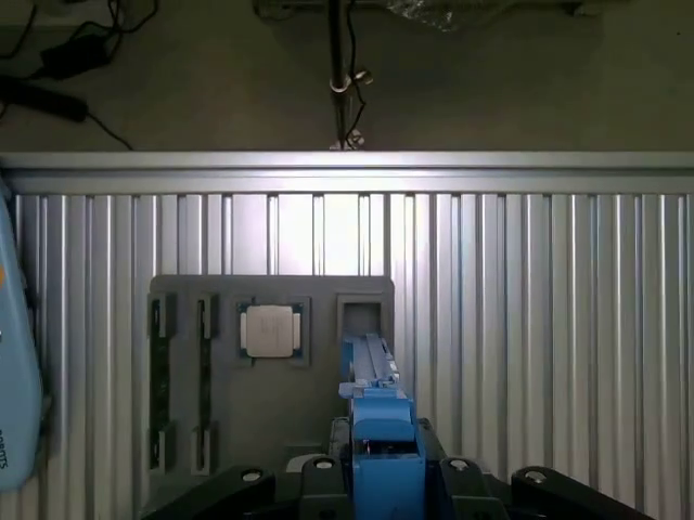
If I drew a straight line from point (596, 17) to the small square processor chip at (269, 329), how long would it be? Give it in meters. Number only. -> 1.415
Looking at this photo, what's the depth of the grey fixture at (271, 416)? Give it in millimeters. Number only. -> 355
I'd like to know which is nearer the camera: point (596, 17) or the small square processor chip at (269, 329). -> small square processor chip at (269, 329)
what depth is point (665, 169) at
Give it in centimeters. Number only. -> 37.2
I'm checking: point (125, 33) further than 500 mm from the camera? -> Yep
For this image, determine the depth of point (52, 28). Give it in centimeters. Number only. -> 120.5
